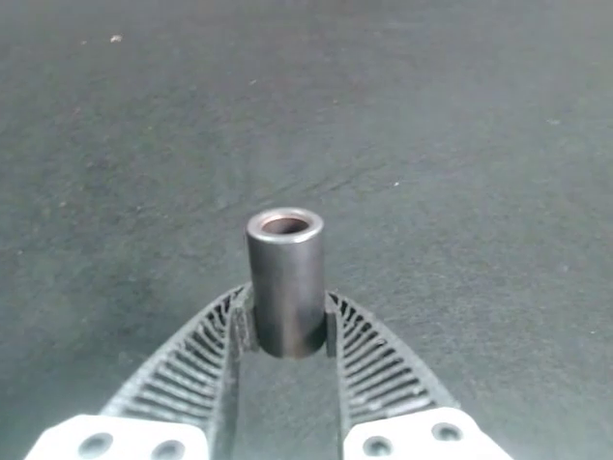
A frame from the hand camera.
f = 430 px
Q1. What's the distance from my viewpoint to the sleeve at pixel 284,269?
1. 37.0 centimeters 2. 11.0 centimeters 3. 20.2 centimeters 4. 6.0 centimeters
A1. 2. 11.0 centimeters

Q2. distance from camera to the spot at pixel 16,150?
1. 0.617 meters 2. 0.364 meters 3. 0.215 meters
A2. 3. 0.215 meters

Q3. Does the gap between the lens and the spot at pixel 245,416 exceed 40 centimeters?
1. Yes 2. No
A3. 2. No

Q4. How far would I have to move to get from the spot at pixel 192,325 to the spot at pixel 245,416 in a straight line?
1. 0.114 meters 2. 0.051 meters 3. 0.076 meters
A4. 3. 0.076 meters

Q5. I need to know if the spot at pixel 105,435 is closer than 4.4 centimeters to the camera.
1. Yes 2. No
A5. 2. No

